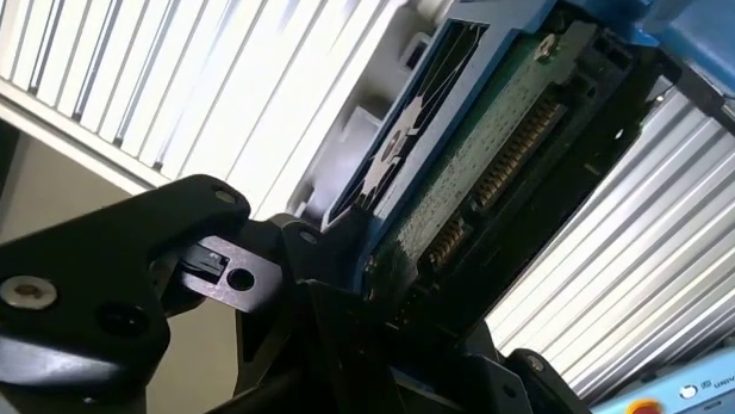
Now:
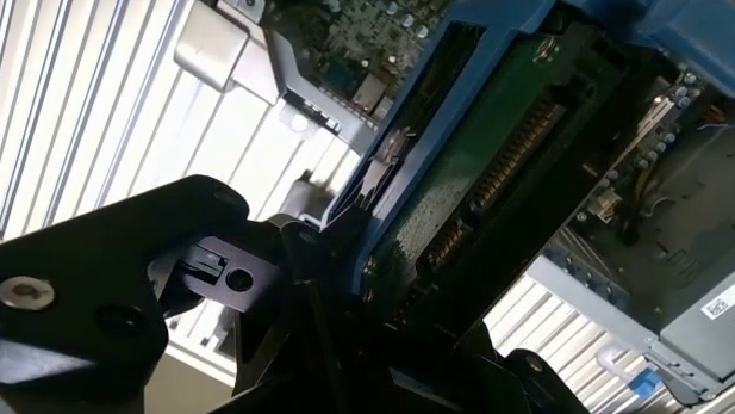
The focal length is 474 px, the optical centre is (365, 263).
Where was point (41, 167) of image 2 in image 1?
out of view
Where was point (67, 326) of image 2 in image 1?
on the gripper
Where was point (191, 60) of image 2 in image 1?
out of view
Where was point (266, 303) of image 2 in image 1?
moved
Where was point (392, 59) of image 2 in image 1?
out of view
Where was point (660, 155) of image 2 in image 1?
out of view
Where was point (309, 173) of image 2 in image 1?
out of view
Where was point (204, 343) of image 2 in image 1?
hidden
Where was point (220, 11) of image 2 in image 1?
out of view
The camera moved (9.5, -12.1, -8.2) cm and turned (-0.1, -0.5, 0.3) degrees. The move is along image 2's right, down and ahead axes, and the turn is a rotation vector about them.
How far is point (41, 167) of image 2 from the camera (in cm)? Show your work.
In image 1: out of view, so can't triangulate
Estimated depth ≈ 46.3 cm
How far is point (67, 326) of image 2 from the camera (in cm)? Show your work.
In image 1: it moves with the camera, so can't triangulate
Estimated depth ≈ 6.6 cm
